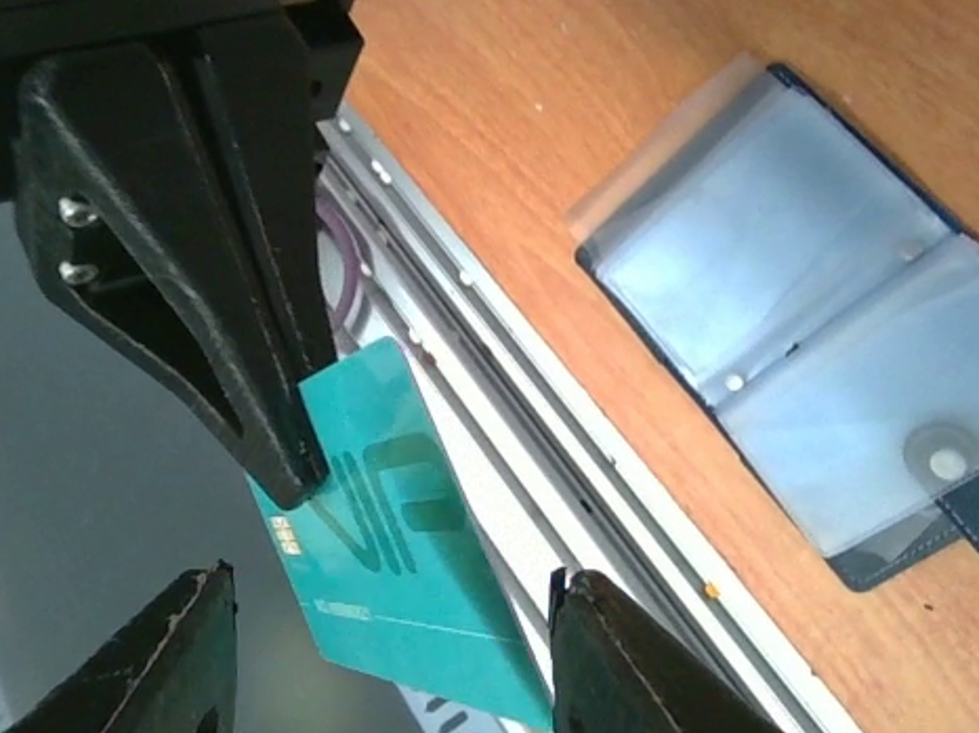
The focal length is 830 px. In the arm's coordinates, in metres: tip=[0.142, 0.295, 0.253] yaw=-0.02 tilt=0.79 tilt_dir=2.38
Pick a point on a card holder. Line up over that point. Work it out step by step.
Card holder: pixel (877, 364)
Where the gripper would land: (472, 578)
Error right in the image ≈ 0.024 m
Error up in the image ≈ 0.027 m
Image right, in the arm's axes = (cos(yaw), sin(yaw)) = (cos(-0.02), sin(-0.02)) = (1.000, -0.020)
Image up, in the arm's axes = (-sin(yaw), cos(yaw)) = (0.020, 1.000)
Move = error right × image right + error up × image up = 0.024 × (1.000, -0.020) + 0.027 × (0.020, 1.000) = (0.025, 0.027) m
Target = tip + move = (0.142, 0.295) + (0.025, 0.027) = (0.167, 0.322) m
Length of the move = √(0.025² + 0.027²) = 0.037 m
Already lined up (within 0.02 m)? 0.037 ≥ 0.02, so no
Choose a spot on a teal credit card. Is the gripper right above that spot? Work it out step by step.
Teal credit card: pixel (400, 595)
Where the gripper would land: (472, 578)
Error right in the image ≈ -0.019 m
Error up in the image ≈ -0.008 m
Image right, in the arm's axes = (cos(yaw), sin(yaw)) = (cos(-0.02), sin(-0.02)) = (1.000, -0.020)
Image up, in the arm's axes = (-sin(yaw), cos(yaw)) = (0.020, 1.000)
Move = error right × image right + error up × image up = -0.019 × (1.000, -0.020) + (-0.008) × (0.020, 1.000) = (-0.019, -0.008) m
Target = tip + move = (0.142, 0.295) + (-0.019, -0.008) = (0.123, 0.287) m
Length of the move = √((-0.019)² + (-0.008)²) = 0.021 m
Lined up (within 0.02 m)? 0.021 ≥ 0.02, so no
